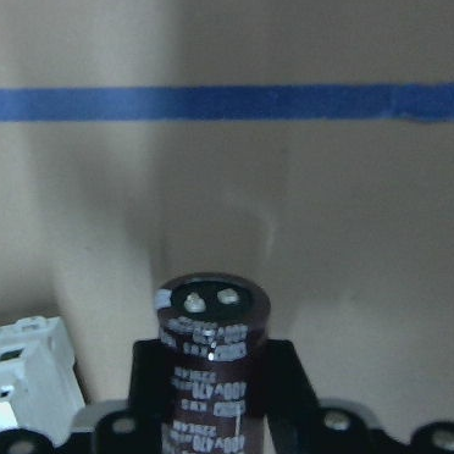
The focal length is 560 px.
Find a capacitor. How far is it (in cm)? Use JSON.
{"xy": [211, 316], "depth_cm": 14.1}
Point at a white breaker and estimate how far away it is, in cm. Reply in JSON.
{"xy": [9, 377], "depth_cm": 16.4}
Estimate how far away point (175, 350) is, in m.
0.141
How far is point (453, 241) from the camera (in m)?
0.168
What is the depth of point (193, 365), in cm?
13.9
